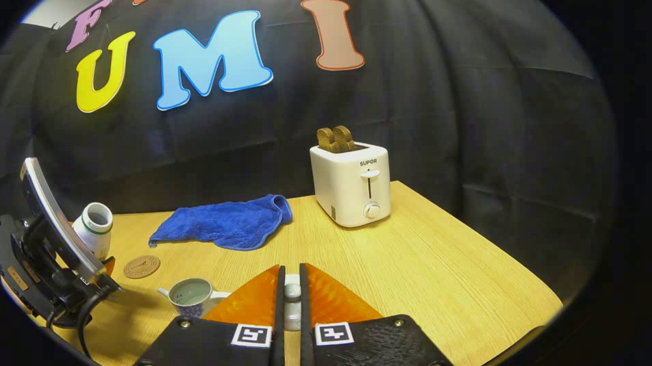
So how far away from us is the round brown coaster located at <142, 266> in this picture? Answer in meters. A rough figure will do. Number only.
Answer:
0.30
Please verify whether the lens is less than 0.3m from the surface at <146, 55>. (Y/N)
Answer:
N
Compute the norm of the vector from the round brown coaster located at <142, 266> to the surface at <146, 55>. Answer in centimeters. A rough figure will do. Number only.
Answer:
72
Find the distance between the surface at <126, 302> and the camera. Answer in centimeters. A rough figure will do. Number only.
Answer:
19
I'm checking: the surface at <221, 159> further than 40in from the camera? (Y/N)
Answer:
N
